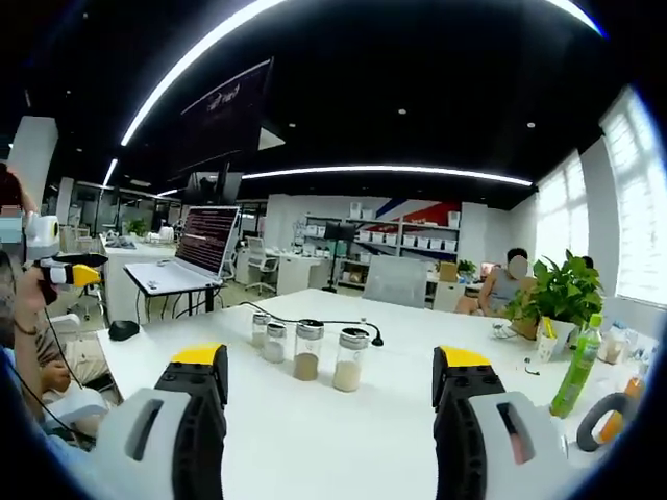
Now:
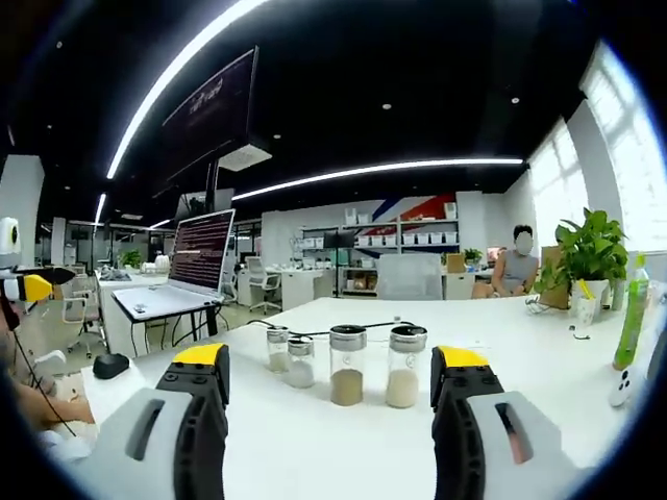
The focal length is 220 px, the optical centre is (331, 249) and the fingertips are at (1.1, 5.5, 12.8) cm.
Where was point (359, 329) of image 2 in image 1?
[319, 325]
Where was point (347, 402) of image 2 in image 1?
[305, 378]
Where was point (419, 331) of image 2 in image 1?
[363, 335]
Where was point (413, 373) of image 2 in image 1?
[357, 365]
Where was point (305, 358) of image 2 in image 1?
[279, 340]
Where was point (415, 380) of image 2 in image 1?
[358, 371]
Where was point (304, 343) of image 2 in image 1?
[280, 328]
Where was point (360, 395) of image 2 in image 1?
[315, 374]
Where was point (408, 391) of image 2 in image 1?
[352, 378]
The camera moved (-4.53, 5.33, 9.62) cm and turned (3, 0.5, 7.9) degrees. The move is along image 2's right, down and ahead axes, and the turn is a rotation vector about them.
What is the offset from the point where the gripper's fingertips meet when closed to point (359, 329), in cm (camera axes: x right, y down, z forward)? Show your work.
In image 1: (319, 325)
Lens distortion: small
With the camera's turn undone = (319, 325) rotated by (-3, -0.5, -7.9) degrees = (328, 339)
Parallax in x = 328 − 359 = -31 px
Pixels from centre = 328 − 331 = -3 px
Depth = (focal length × move right − pixels from centre × move ahead) ÷ parallax = (220 × (-4.53) − (-3) × 9.62) ÷ (-31) = (-996.6 − (-28.86)) ÷ (-31) = -967.74 ÷ (-31) = 31.2 cm
Right of the camera ≈ 4.1 cm
Down from the camera ≈ 12.1 cm
From the fingertips = (right, down, depth) − fingertips = (4.1, 12.1, 31.2) − (1.1, 5.5, 12.8) = (3.0, 6.6, 18.4) cm
Is that point where the fingertips would close? no
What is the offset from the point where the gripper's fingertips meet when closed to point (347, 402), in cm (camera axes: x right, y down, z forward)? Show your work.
In image 1: (305, 378)
Lens distortion: too large to triangulate
Estimated depth ≈ 27.7 cm
Right of the camera ≈ 2.4 cm
Down from the camera ≈ 23.6 cm
From the fingertips = (right, down, depth) − fingertips = (2.4, 23.6, 27.7) − (1.1, 5.5, 12.8) = (1.3, 18.1, 14.9) cm
Is that point where the fingertips would close? no
